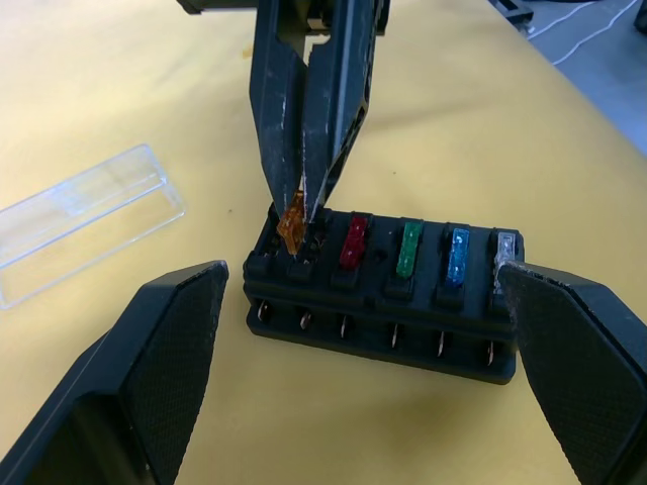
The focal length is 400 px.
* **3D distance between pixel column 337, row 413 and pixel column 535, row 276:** 8 cm.
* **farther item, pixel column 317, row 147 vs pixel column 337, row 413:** Pixel column 337, row 413.
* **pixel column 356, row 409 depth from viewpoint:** 14 cm.
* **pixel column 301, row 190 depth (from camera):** 13 cm.
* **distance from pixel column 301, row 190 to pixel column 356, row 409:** 8 cm.
